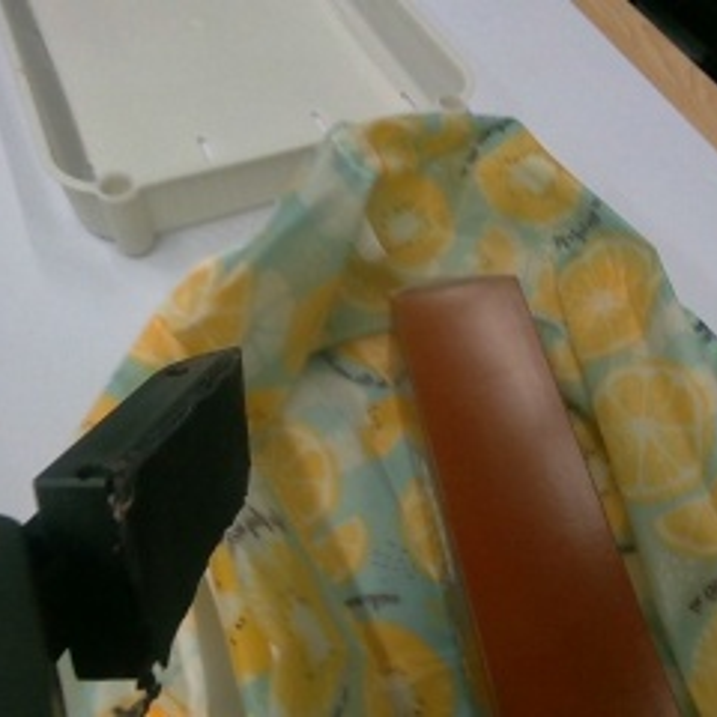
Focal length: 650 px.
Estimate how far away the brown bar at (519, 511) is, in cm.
20.4
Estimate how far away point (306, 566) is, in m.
0.191
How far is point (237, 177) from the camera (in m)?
0.290
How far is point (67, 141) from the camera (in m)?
0.320
